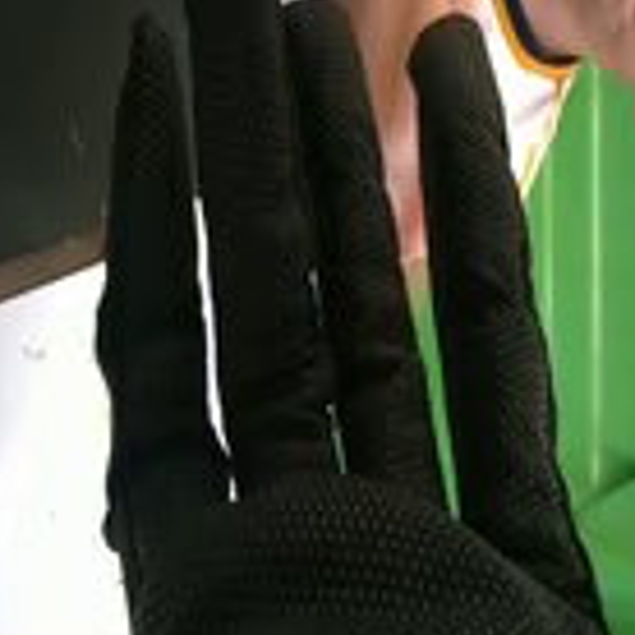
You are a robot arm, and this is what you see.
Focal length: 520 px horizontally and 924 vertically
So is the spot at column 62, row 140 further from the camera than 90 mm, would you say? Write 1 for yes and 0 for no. 1
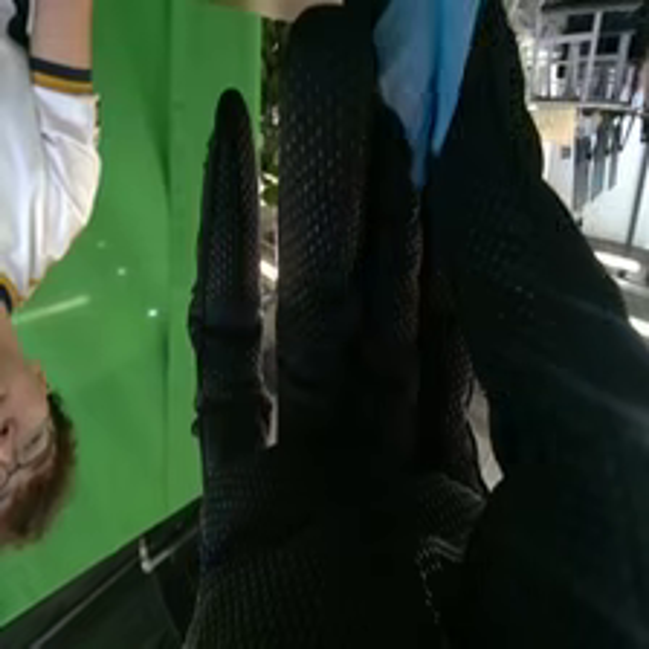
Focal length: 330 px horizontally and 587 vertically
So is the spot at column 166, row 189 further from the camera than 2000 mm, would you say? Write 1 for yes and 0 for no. 0
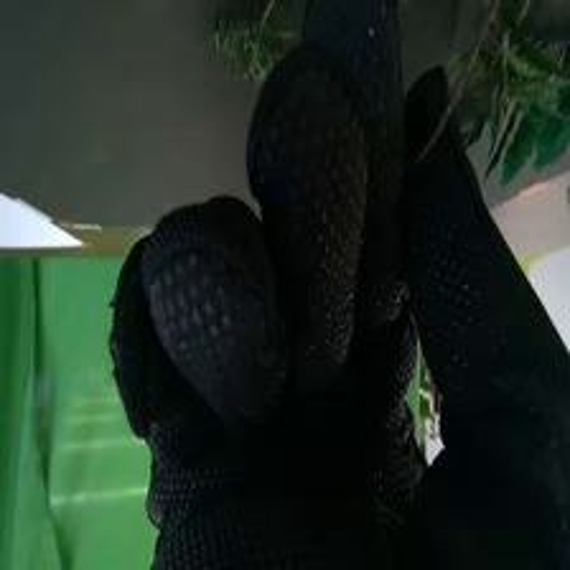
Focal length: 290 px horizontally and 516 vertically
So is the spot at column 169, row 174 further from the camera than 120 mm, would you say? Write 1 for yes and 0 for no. 1
